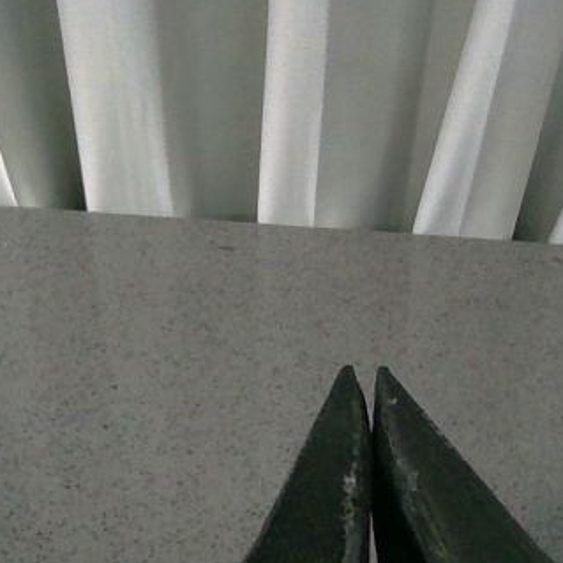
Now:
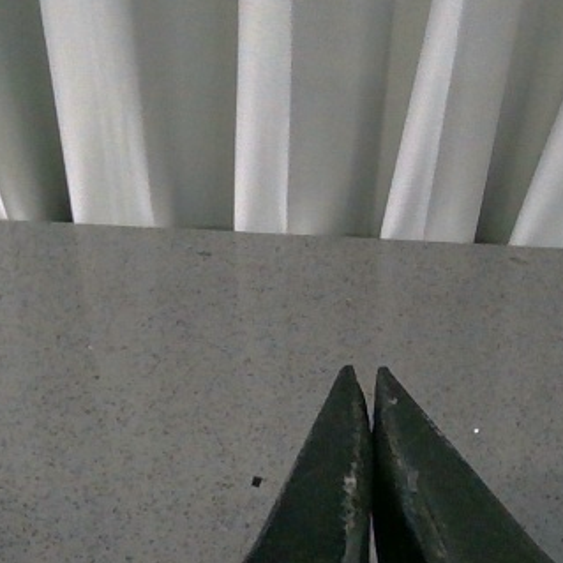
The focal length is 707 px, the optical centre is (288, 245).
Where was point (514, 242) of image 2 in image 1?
[555, 240]
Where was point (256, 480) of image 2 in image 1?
hidden
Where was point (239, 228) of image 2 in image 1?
[263, 220]
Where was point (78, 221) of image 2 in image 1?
[92, 209]
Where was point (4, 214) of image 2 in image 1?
[14, 201]
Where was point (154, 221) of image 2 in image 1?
[173, 211]
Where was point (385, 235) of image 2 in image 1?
[418, 230]
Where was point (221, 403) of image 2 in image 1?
[248, 419]
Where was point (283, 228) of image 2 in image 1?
[310, 220]
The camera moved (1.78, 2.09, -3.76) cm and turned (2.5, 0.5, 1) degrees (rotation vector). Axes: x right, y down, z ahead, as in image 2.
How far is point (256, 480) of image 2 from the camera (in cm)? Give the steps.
In image 1: hidden, so can't triangulate
Depth by eye ≈ 40.7 cm
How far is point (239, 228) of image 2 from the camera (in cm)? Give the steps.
In image 1: (263, 220)
Lens distortion: small
With the camera's turn undone = (263, 220) rotated by (-2.5, -0.5, -1) degrees = (257, 251)
Disparity in y = 251 − 228 = 23 px
Pixels from centre = 251 − 245 = 6 px
Depth = (focal length × move down − pixels from centre × move ahead) ÷ disparity = (707 × 2.09 − 6 × (-3.76)) ÷ 23 = (1477.63 − (-22.56)) ÷ 23 = 1500.19 ÷ 23 = 65.2 cm
